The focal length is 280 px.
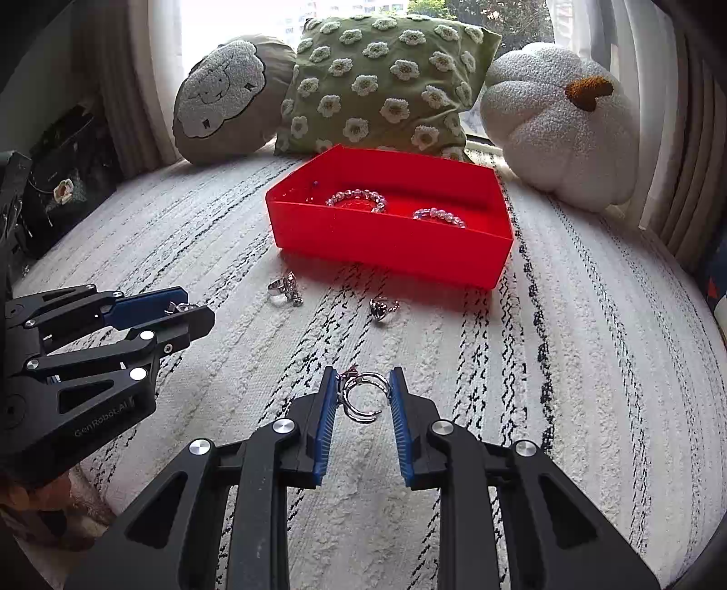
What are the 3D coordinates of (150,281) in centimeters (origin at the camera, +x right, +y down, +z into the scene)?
(-22.2, -2.2, 23.2)

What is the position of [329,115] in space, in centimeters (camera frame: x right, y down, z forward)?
(-5.6, -32.2, 40.2)

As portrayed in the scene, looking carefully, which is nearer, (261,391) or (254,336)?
(261,391)

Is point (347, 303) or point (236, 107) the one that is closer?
point (347, 303)

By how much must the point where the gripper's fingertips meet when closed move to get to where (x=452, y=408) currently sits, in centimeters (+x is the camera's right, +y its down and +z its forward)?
(5.1, 2.5, 1.7)

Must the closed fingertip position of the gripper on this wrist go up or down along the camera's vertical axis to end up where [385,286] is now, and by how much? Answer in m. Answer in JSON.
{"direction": "up", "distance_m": 0.049}

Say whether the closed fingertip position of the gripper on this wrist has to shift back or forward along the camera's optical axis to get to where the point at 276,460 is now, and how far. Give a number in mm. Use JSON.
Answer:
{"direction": "back", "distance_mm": 66}

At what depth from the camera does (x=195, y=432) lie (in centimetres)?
13.2

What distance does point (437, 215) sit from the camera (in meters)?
0.287

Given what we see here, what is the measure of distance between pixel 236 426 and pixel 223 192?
1.214ft

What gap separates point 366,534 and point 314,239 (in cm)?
21.3

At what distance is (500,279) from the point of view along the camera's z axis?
0.223 metres

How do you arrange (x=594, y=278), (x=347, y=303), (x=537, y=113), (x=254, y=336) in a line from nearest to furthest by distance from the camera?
1. (x=254, y=336)
2. (x=347, y=303)
3. (x=594, y=278)
4. (x=537, y=113)

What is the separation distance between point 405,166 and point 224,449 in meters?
0.343

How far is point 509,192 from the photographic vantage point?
0.366 m

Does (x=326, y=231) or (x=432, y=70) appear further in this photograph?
(x=432, y=70)

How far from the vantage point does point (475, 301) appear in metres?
0.205

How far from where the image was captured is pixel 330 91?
15.21 inches

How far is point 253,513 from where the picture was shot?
43 millimetres

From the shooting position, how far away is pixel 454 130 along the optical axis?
1.248ft

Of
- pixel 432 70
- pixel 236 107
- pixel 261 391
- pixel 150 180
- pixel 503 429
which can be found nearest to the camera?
pixel 503 429

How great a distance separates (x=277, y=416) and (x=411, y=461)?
101 mm

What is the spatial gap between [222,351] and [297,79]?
52.6 cm

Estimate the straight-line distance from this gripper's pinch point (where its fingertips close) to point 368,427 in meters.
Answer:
0.033

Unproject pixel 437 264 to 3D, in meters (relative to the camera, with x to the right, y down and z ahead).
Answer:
(0.058, -0.028, 0.208)

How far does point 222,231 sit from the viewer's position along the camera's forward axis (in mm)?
289

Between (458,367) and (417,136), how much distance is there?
0.366 meters
